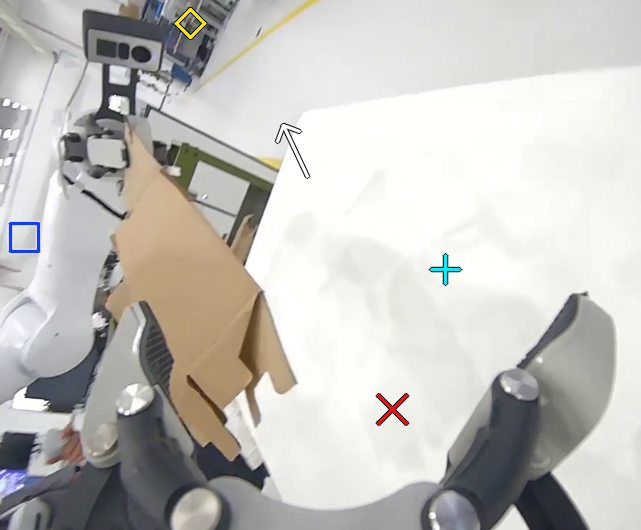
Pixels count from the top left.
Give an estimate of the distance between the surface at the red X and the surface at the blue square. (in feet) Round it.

22 feet

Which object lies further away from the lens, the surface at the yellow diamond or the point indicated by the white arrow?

the surface at the yellow diamond

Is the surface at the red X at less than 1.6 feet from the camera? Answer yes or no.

yes

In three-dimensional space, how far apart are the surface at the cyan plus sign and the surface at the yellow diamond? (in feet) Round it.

18 feet

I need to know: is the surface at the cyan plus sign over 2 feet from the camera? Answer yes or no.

no

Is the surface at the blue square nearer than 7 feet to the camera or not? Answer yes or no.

no

